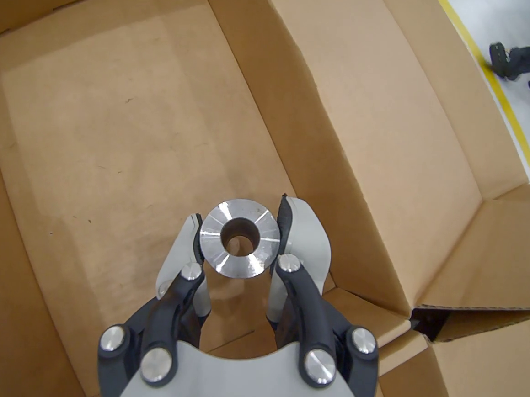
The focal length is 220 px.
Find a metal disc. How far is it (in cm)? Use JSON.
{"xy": [236, 218], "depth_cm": 11.3}
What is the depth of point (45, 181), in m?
0.155
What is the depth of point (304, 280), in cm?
8.2
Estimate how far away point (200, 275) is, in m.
0.087
